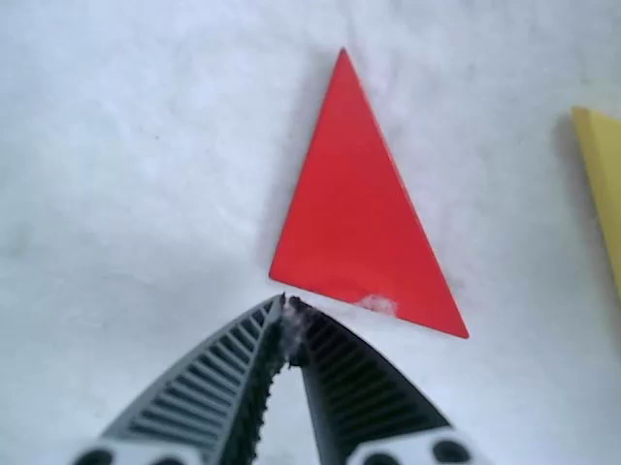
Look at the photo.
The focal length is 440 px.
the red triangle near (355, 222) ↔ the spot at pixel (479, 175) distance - 1.5 in
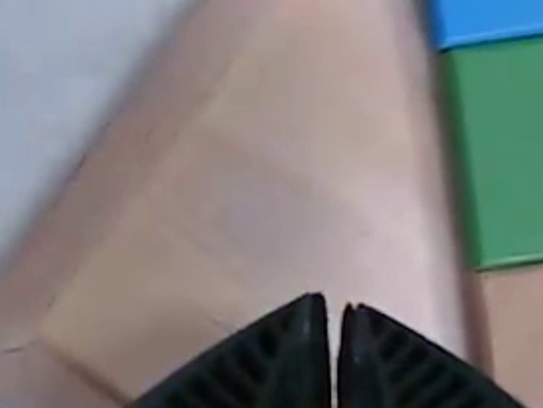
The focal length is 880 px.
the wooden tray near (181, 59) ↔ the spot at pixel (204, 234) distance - 1.1 in
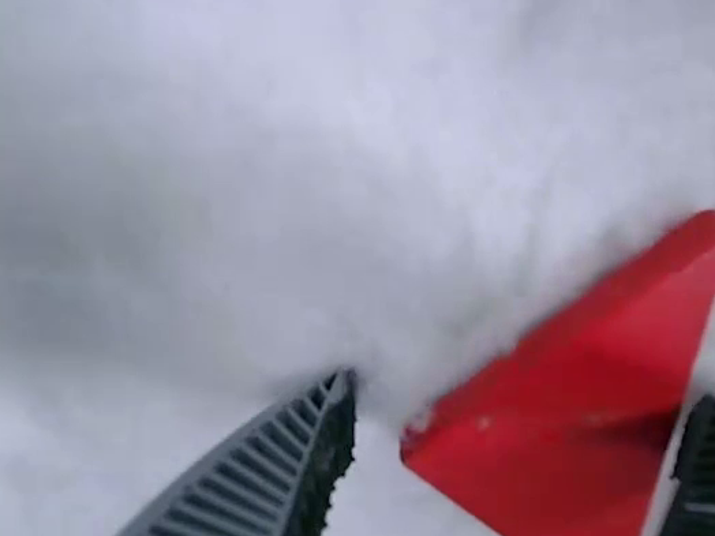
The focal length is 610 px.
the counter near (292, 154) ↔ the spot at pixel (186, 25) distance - 0.9 in
